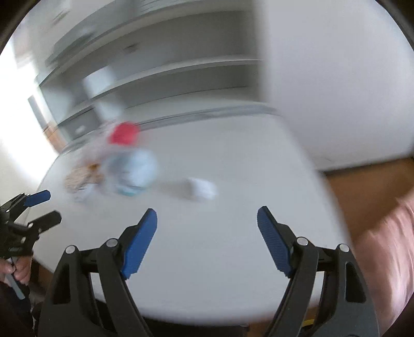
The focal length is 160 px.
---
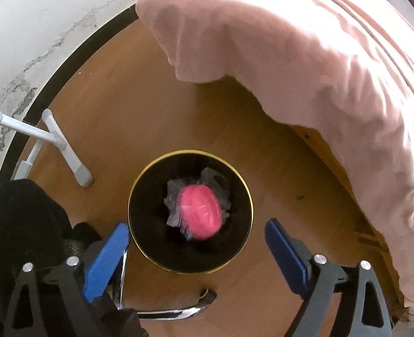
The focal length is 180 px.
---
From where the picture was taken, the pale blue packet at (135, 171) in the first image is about 22.1 centimetres away.
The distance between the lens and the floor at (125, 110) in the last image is 62.1 centimetres.
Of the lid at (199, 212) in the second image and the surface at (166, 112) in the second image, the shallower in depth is the lid at (199, 212) in the second image.
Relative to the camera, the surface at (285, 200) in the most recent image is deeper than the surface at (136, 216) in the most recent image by 23.1 centimetres.
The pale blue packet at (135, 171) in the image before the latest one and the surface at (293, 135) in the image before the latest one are 73.3 centimetres apart.
